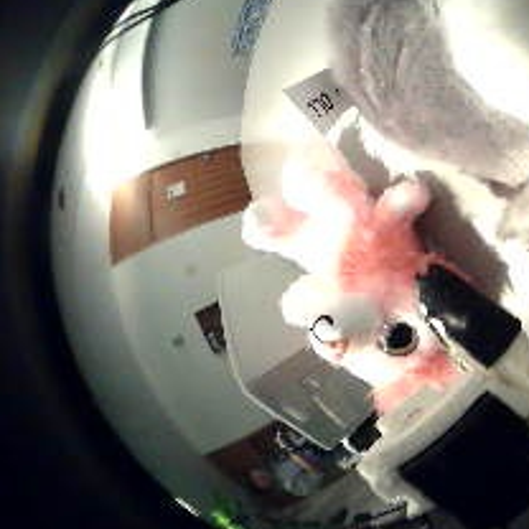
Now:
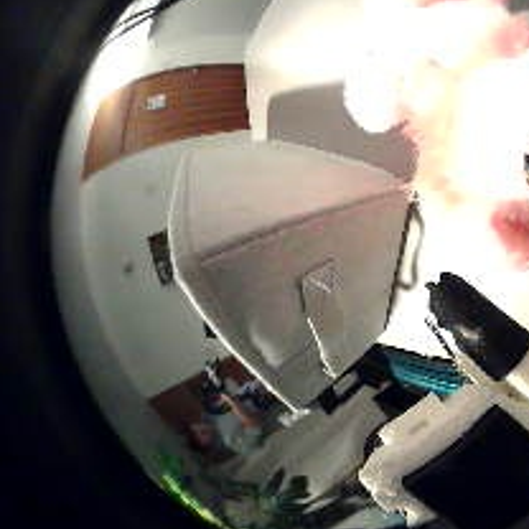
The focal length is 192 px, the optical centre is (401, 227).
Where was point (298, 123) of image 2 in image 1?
hidden
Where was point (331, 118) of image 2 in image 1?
hidden
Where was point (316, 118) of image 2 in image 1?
hidden
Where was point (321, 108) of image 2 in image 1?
hidden
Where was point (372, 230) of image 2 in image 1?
hidden
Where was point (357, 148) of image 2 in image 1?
hidden
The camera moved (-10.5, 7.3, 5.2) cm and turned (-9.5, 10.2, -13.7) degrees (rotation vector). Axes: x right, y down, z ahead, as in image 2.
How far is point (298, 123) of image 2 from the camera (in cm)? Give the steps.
In image 1: hidden, so can't triangulate
Estimated depth ≈ 24.1 cm
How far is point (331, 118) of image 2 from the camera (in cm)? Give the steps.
In image 1: hidden, so can't triangulate
Estimated depth ≈ 20.0 cm
